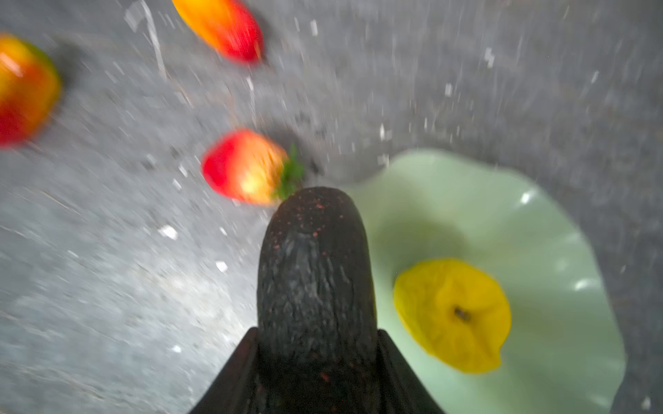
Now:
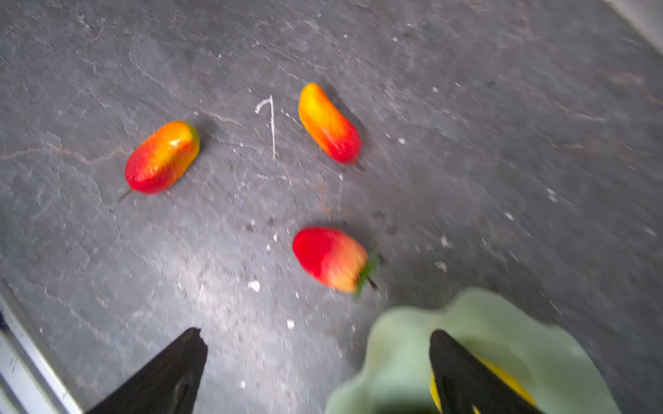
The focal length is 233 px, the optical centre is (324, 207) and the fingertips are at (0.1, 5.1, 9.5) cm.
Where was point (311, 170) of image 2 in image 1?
[212, 81]
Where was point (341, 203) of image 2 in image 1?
[255, 113]
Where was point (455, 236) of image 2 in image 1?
[394, 124]
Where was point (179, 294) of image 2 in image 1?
[73, 264]
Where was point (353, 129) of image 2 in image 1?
[245, 14]
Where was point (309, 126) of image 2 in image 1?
[194, 22]
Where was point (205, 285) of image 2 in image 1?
[106, 246]
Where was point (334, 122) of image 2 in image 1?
[218, 8]
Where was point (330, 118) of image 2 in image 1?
[213, 4]
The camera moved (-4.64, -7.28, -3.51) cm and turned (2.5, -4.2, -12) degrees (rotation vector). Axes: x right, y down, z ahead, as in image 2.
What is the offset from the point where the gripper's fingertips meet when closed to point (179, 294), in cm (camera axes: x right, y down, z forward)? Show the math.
Match in image 1: (73, 264)
Lens distortion: small
Corrected for the turn = (73, 264) rotated by (-2.5, 4.2, 12) degrees = (99, 222)
Disparity in x = 99 − 179 = -80 px
Pixels from centre = 99 − 324 = -225 px
Depth = (focal length × move right − pixels from centre × move ahead) / disparity = (233 × (-4.64) − (-225) × (-3.51)) / (-80) = (-1081.12 − 789.75) / (-80) = -1870.87 / (-80) = 23.4 cm
Right of the camera ≈ -14.6 cm
Down from the camera ≈ 8.2 cm
Offset = (right, down, depth) − fingertips = (-14.6, 8.2, 23.4) − (0.1, 5.1, 9.5) = (-14.7, 3.1, 13.9) cm
Between the fingers? no
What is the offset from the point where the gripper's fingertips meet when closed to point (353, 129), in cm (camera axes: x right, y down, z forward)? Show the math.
Match in image 1: (245, 14)
Lens distortion: small
Corrected for the turn = (245, 14) rotated by (-2.5, 4.2, 12) degrees = (304, 24)
Disparity in y = 24 − 129 = -105 px
Pixels from centre = 24 − 207 = -183 px
Depth = (focal length × move down − pixels from centre × move ahead) / disparity = (233 × (-7.28) − (-183) × (-3.51)) / (-105) = (-1696.24 − 642.33) / (-105) = -2338.57 / (-105) = 22.3 cm
Right of the camera ≈ 2.8 cm
Down from the camera ≈ -6.9 cm
Offset = (right, down, depth) − fingertips = (2.8, -6.9, 22.3) − (0.1, 5.1, 9.5) = (2.7, -12.0, 12.8) cm
Between the fingers? no
